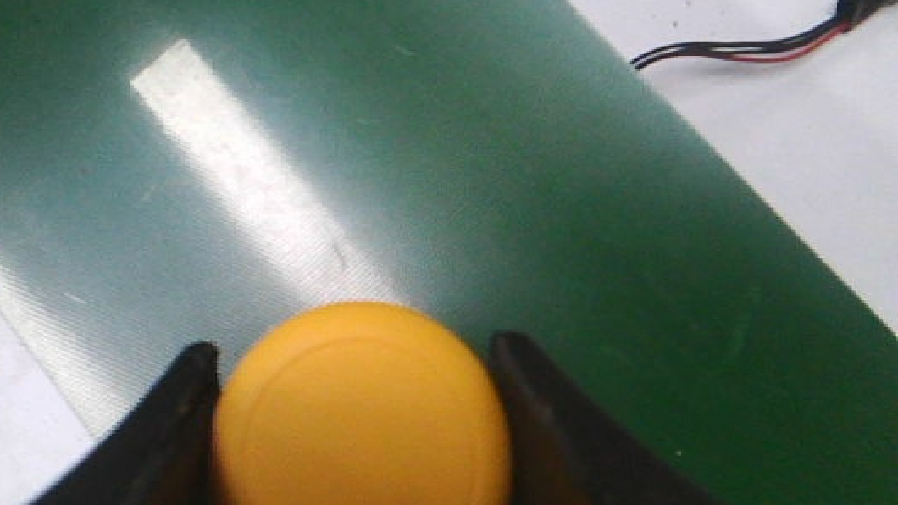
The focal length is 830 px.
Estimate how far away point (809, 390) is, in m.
0.179
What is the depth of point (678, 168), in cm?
19.0
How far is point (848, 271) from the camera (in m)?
0.254
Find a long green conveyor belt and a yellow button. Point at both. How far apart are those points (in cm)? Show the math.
Long green conveyor belt: at (207, 70), depth: about 20.1 cm
Yellow button: at (361, 455), depth: about 9.9 cm
Difference across the image: about 6.9 cm
Depth difference = 20.1 - 9.9 = 10.2 cm
Straight-line distance = sqrt(difference across the image^2 + depth difference^2) = sqrt(6.9^2 + 10.2^2) = 12.3 cm
